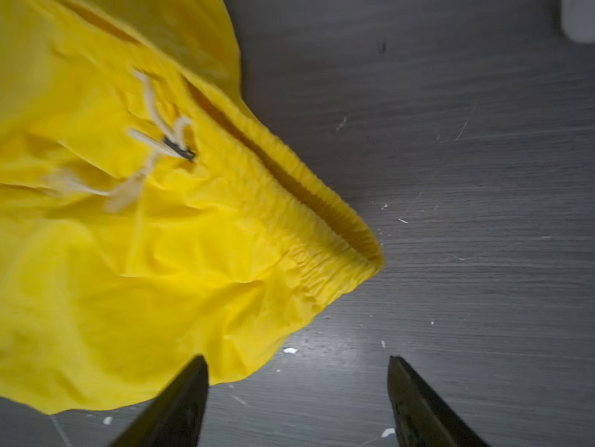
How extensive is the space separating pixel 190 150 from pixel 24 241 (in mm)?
190

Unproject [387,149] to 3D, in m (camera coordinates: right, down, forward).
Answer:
(0.071, -0.055, 0.198)

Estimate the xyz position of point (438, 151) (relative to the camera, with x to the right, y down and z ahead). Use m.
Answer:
(0.108, -0.051, 0.191)

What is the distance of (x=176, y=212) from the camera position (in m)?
0.21

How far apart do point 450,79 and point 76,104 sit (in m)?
0.32

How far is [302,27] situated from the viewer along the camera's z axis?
0.21 meters

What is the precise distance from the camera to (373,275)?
0.21 metres

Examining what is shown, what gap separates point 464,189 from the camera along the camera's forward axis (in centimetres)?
18.9

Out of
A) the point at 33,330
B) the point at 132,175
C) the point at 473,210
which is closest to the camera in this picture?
the point at 473,210

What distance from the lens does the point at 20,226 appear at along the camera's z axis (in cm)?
24.1

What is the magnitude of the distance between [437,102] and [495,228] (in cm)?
9.9

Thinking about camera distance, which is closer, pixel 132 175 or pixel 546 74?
pixel 546 74

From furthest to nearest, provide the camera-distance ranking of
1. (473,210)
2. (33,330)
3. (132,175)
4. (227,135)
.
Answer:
(33,330) → (132,175) → (473,210) → (227,135)

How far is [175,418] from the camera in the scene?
0.07m

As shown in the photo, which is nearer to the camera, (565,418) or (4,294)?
(565,418)

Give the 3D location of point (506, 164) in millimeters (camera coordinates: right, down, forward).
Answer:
(153, -40, 182)

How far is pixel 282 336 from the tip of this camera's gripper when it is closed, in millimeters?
84

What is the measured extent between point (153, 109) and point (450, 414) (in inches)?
9.57

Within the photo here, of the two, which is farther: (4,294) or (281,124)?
(4,294)

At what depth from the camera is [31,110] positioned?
232mm

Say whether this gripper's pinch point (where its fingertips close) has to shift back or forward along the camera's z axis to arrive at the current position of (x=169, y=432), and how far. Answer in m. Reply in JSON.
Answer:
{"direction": "back", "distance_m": 0.028}

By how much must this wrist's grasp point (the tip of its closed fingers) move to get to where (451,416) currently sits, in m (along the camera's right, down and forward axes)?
(0.039, -0.006, -0.031)

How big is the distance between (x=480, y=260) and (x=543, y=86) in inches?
4.77

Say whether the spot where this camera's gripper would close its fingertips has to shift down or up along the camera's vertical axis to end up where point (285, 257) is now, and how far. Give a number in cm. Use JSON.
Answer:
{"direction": "up", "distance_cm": 2.9}

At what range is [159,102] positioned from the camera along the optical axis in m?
0.20

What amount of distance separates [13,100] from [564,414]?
1.688 feet

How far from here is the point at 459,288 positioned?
19.3 cm
